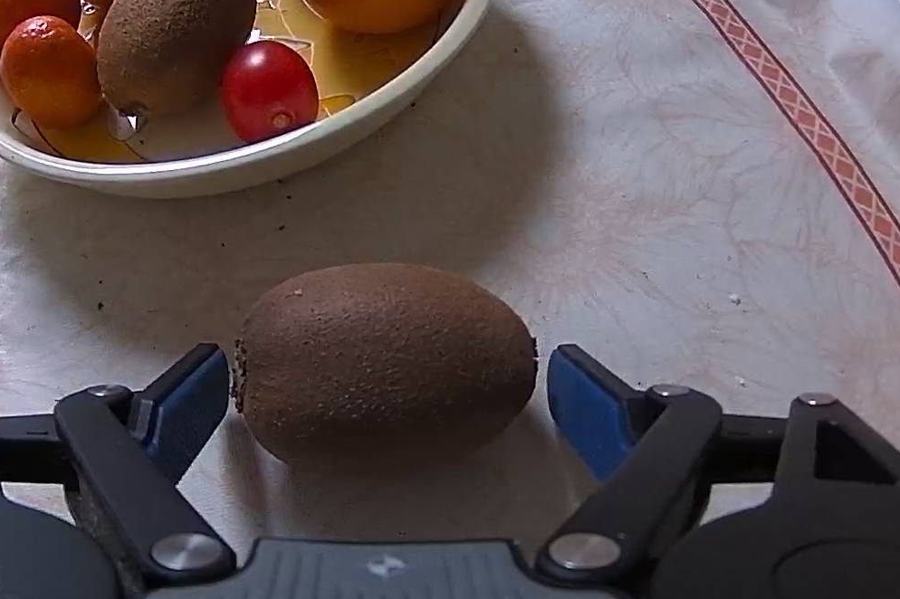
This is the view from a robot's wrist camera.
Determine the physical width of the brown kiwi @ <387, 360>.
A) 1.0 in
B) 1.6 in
B

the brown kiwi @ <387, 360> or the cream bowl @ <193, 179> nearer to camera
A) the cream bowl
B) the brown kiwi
B

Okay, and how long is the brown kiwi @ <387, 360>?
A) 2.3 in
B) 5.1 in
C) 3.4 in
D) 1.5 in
A

